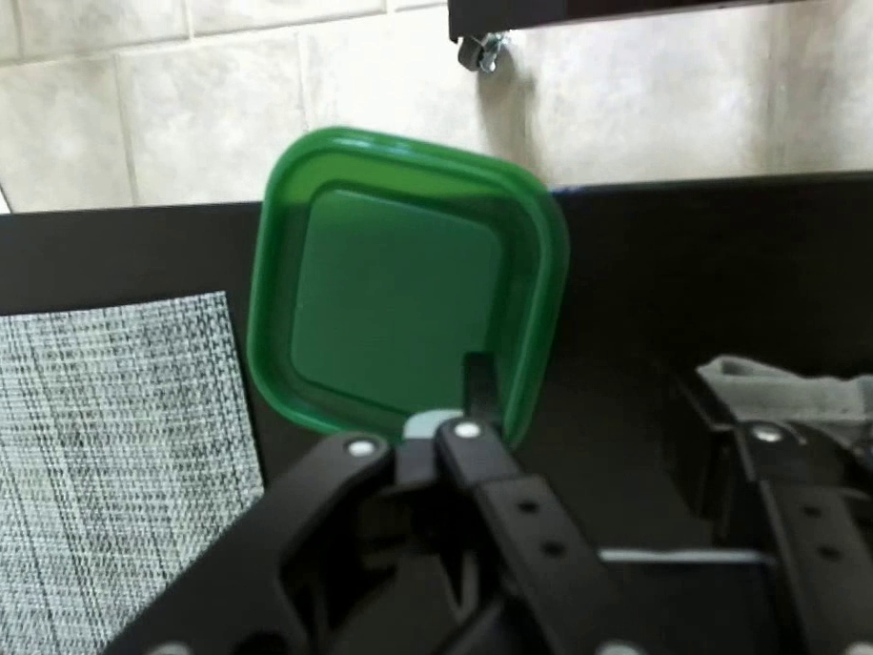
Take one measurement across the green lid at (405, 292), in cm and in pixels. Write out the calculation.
Real size ≈ 8.8 cm
Edge pixels: (254, 267), (555, 317)
Apparent size = √((555 − 254)² + (317 − 267)²) = 305 px
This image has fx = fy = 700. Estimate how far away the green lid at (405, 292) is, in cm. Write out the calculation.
Distance from the camera = focal length × real size ÷ apparent size = 700 × 8.8 ÷ 305 = 20.2 cm
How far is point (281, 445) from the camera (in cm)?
22.1
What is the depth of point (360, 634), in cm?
22.3
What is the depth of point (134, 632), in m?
0.081
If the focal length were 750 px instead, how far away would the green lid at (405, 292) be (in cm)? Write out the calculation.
Distance from the camera = focal length × real size ÷ apparent size = 750 × 8.8 ÷ 305 = 21.6 cm
